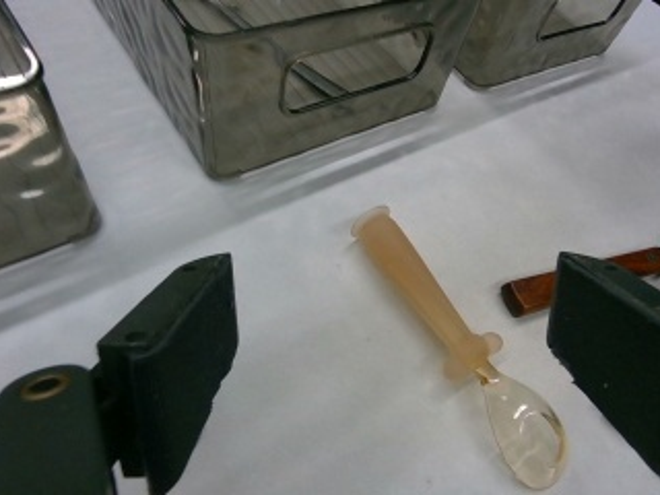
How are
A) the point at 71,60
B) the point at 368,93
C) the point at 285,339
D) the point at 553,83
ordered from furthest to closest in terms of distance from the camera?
the point at 553,83
the point at 71,60
the point at 368,93
the point at 285,339

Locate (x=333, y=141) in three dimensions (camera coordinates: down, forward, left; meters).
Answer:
(-0.057, 0.239, -0.002)

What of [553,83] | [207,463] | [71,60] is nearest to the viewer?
[207,463]

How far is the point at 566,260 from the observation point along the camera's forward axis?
0.088m

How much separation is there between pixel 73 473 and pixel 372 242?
15.7 cm

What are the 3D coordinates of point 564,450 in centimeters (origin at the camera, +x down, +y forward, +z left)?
(7.9, 16.6, -9.1)

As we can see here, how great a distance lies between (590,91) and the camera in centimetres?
31.0

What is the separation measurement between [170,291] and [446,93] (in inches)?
9.87

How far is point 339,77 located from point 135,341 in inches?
9.42

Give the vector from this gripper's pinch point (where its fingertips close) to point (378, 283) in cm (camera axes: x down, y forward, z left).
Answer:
(0.9, 8.7, -0.5)

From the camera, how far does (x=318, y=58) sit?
280 mm

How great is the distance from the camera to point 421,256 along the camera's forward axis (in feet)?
0.690

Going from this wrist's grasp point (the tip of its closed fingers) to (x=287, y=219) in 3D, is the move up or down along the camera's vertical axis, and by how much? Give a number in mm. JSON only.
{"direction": "up", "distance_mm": 21}

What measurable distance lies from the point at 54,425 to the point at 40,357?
0.129 meters

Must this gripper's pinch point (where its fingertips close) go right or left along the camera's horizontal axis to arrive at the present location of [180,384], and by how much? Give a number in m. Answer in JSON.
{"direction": "left", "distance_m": 0.040}

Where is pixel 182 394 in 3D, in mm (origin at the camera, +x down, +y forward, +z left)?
(24, 73, 23)

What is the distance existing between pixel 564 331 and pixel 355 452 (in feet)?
0.320

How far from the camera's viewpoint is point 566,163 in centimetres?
26.2

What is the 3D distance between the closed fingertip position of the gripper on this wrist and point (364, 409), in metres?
0.077

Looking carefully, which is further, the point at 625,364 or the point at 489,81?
the point at 489,81

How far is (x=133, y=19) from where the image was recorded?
0.219 meters

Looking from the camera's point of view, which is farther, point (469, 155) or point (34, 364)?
point (469, 155)

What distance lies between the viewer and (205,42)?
0.513ft

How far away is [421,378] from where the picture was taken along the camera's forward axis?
0.177 meters

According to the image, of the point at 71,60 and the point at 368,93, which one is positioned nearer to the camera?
the point at 368,93

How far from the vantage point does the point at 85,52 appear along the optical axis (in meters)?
0.256

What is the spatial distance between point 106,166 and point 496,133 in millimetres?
216
